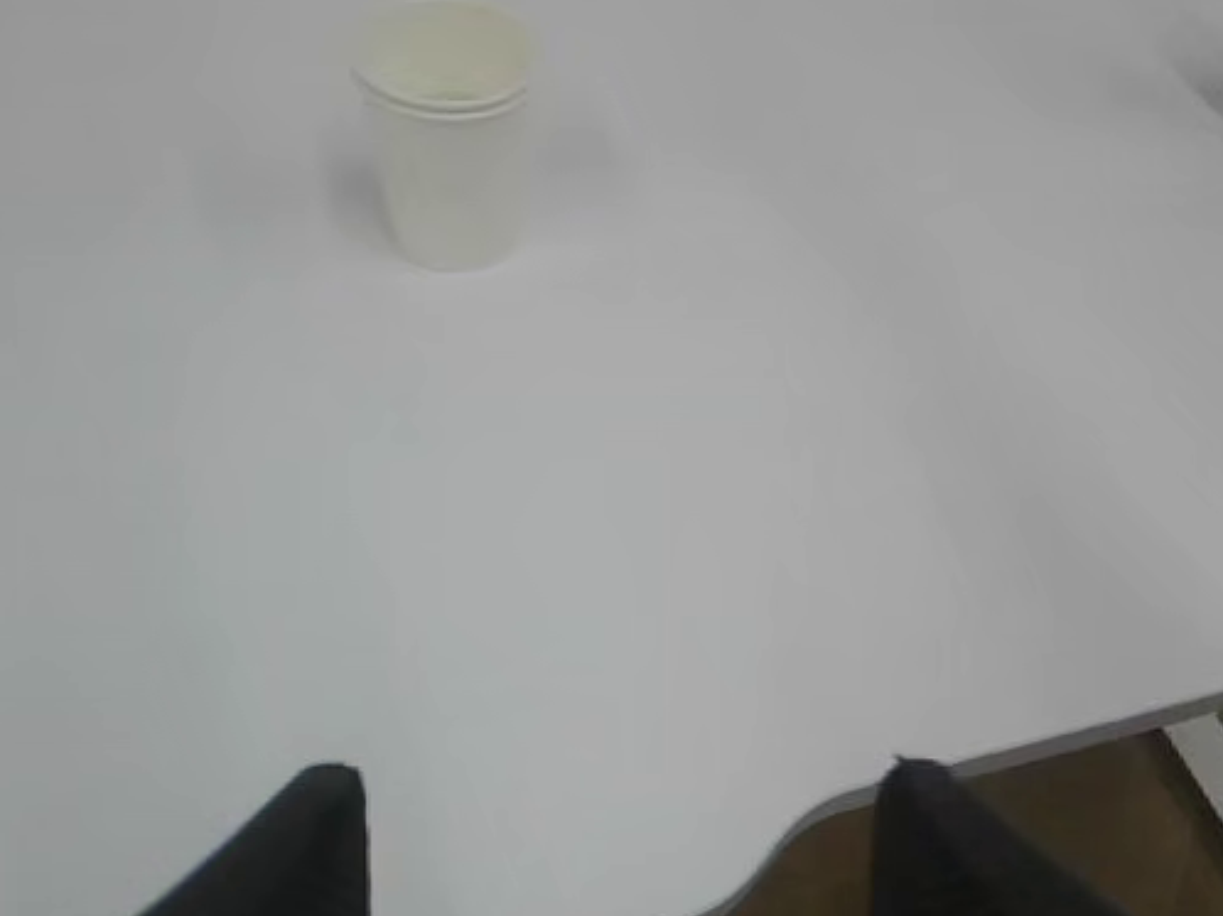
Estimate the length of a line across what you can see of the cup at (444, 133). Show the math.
Physical size ~ 5.8 cm
Edges: (372, 133), (521, 133)
Apparent size = 521 - 372 = 149 px
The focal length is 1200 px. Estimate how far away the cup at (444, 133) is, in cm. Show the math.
Distance from the camera = focal length * physical size / apparent size = 1200 * 5.8 / 149 = 46.7 cm
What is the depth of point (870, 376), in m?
0.49
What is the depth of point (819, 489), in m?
0.45
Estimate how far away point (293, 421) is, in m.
0.46
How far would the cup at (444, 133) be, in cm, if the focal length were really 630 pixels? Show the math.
Distance from the camera = focal length * physical size / apparent size = 630 * 5.8 / 149 = 24.5 cm
